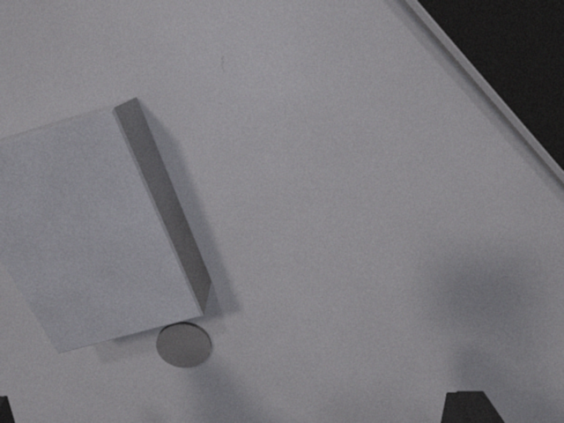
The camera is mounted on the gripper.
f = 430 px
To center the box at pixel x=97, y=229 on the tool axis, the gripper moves 4.4 cm left and 3.2 cm up.
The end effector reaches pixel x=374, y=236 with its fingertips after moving 5.0 cm right, 1.6 cm up and 7.0 cm forward.
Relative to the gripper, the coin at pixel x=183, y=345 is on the left.
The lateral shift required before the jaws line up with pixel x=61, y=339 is 6.4 cm left.
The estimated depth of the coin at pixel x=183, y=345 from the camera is 18.0 cm.
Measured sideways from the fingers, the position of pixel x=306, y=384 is 2.5 cm right.
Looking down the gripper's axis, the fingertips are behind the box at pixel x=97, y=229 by 4.5 cm.
